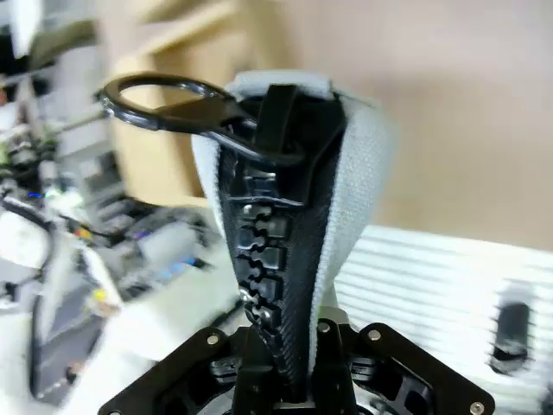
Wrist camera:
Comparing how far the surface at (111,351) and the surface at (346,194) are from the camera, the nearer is the surface at (346,194).
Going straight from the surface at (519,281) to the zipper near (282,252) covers 52.3 centimetres.
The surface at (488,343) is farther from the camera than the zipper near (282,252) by 39.3 centimetres.
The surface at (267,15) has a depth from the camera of 28.2 centimetres.
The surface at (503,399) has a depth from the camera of 47.2 centimetres.
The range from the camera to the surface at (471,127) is 25.9 centimetres.
